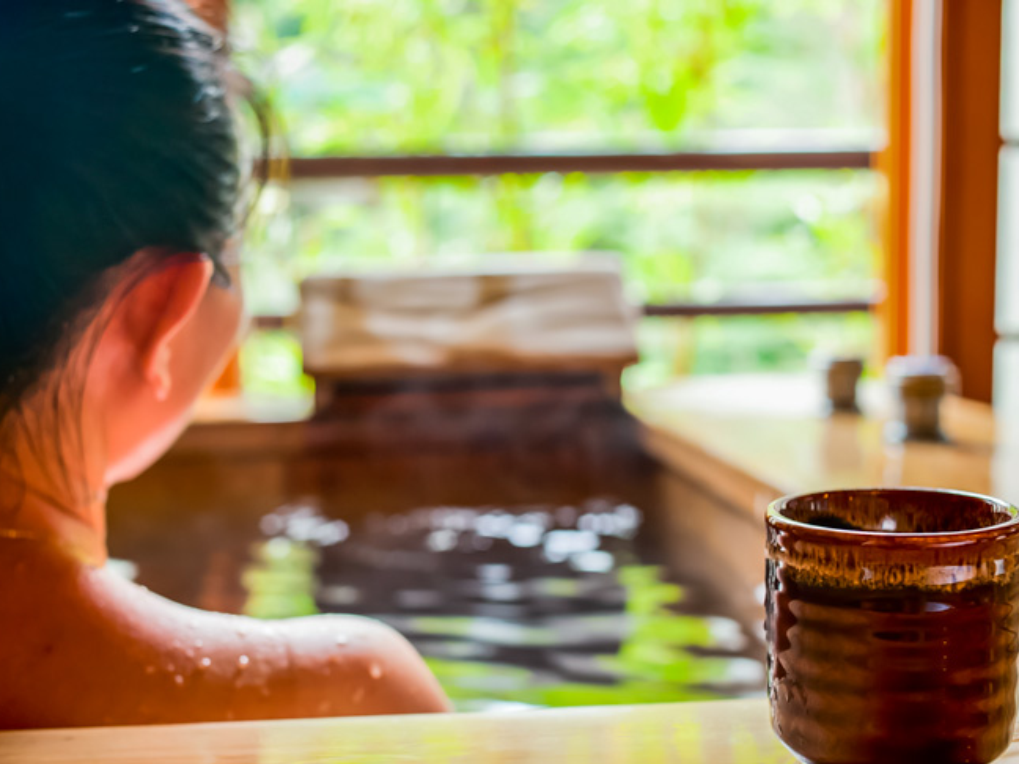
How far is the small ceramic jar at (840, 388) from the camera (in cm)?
233.2
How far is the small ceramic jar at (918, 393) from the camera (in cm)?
192.8
